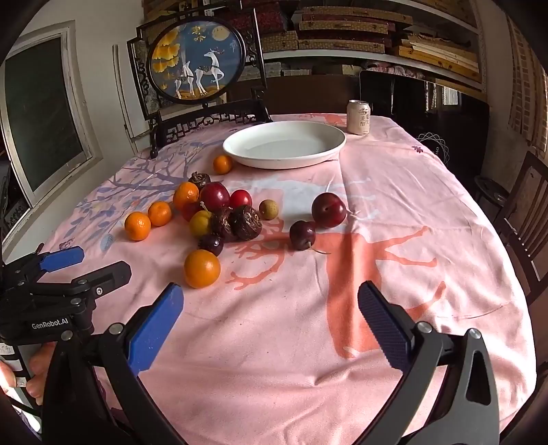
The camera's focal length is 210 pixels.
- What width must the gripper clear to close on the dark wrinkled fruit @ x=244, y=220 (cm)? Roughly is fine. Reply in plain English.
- In reality, the dark wrinkled fruit @ x=244, y=220 is 3 cm wide.
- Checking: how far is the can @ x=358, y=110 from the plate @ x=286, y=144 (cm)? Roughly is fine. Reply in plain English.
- The can @ x=358, y=110 and the plate @ x=286, y=144 sit about 22 cm from each other.
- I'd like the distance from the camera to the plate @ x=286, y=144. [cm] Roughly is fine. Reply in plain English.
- The camera is separated from the plate @ x=286, y=144 by 45 cm.
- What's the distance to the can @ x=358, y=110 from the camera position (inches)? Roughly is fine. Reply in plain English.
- The depth of the can @ x=358, y=110 is 18 in.
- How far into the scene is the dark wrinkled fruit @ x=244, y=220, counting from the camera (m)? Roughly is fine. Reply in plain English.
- From the viewpoint of this photo, the dark wrinkled fruit @ x=244, y=220 is 0.22 m away.
